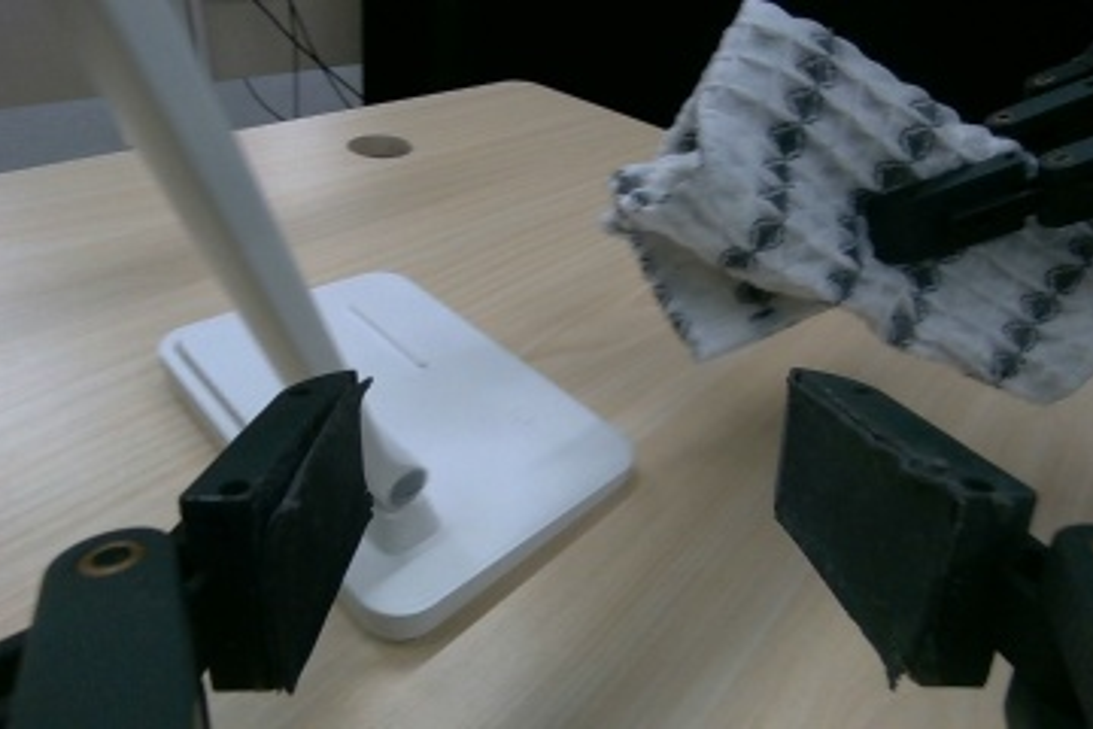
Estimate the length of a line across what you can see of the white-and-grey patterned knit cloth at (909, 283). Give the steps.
Actual size ≈ 15.9 cm
Edges: (667, 135), (1076, 385)
Apparent size = √((1076 − 667)² + (385 − 135)²) = 479 px
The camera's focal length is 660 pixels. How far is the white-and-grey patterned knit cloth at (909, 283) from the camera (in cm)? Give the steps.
Distance = focal length × actual size ÷ apparent size = 660 × 15.9 ÷ 479 = 21.9 cm
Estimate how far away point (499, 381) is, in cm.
28.0
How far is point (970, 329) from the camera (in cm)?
21.8
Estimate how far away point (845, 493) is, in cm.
8.4
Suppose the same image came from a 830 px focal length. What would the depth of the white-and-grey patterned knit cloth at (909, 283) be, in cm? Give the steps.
Distance = focal length × actual size ÷ apparent size = 830 × 15.9 ÷ 479 = 27.6 cm
